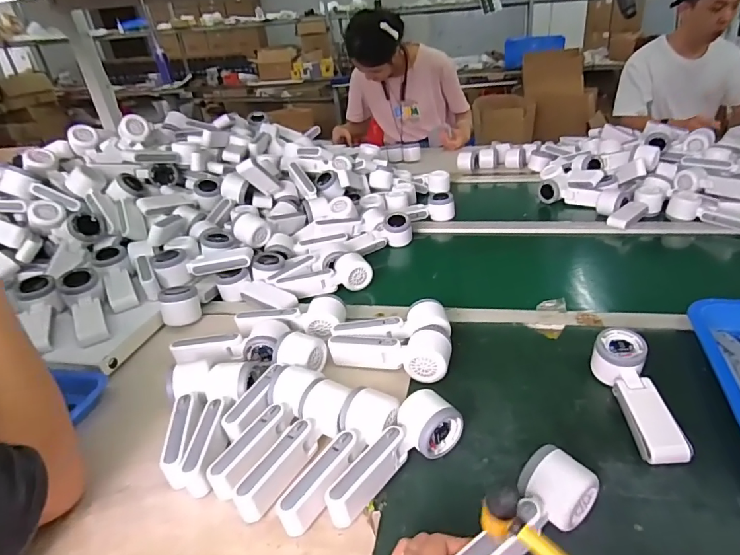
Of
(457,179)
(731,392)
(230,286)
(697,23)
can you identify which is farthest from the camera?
(697,23)

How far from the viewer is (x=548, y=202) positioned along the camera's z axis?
1.09m

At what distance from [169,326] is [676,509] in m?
0.73

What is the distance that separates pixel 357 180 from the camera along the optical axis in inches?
44.24

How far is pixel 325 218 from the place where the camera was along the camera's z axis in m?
0.99

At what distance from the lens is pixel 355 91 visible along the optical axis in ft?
5.98

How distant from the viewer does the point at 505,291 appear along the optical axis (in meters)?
1.12

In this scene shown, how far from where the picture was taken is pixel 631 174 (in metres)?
1.02

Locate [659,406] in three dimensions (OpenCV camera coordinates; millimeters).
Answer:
(323, 143, 482)

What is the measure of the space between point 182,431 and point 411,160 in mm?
1207

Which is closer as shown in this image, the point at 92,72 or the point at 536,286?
the point at 536,286

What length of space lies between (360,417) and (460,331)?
0.24 metres

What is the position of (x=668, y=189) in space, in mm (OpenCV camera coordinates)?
(680, -199, 979)

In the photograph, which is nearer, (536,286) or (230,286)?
(230,286)

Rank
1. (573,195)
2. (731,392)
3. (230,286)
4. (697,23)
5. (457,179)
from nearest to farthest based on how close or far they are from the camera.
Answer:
(731,392)
(230,286)
(573,195)
(457,179)
(697,23)

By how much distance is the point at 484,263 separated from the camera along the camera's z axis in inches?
43.04

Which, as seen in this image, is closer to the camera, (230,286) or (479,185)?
(230,286)

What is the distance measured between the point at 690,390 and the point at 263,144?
109.4 cm

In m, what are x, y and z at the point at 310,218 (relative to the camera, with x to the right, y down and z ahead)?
(-0.126, -0.128, 1.002)

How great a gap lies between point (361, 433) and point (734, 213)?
0.90m

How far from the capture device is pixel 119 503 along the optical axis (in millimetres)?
508

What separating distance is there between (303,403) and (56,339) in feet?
1.38

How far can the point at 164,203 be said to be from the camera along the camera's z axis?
100.0 cm
